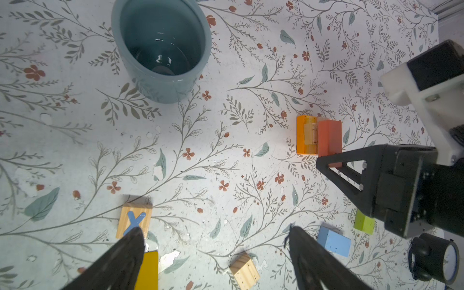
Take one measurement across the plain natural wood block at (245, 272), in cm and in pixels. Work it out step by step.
Real span ≈ 2.9 cm
Edges: (235, 278), (255, 267)
Span in pixels = √((255 − 235)² + (278 − 267)²) = 23 px
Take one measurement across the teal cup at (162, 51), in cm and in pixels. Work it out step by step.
Real span ≈ 6.9 cm
Edges: (119, 51), (210, 51)
Span in pixels = 210 − 119 = 91 px
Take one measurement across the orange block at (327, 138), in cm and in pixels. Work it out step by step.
Real span ≈ 3.4 cm
Edges: (317, 138), (341, 138)
Span in pixels = 341 − 317 = 24 px
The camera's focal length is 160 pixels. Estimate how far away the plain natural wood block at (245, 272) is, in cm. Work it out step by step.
Depth = focal length × real span / span in pixels = 160 × 2.9 / 23 = 20.2 cm
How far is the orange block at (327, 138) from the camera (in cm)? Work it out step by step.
Depth = focal length × real span / span in pixels = 160 × 3.4 / 24 = 22.7 cm
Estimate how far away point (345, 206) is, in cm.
30.4
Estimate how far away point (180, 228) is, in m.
0.201
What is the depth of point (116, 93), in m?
0.183
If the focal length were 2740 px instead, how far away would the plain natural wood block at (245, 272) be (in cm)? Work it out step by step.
Depth = focal length × real span / span in pixels = 2740 × 2.9 / 23 = 345.5 cm
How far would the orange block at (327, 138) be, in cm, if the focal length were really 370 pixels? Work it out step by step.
Depth = focal length × real span / span in pixels = 370 × 3.4 / 24 = 52.4 cm
